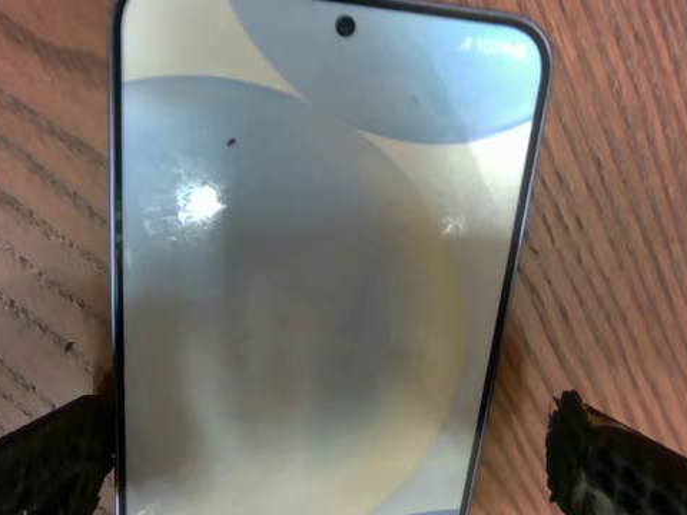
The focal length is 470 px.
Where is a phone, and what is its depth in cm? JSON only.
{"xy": [327, 122], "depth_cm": 8.1}
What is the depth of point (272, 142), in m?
0.081
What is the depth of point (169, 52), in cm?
7.8
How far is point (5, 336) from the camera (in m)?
0.092
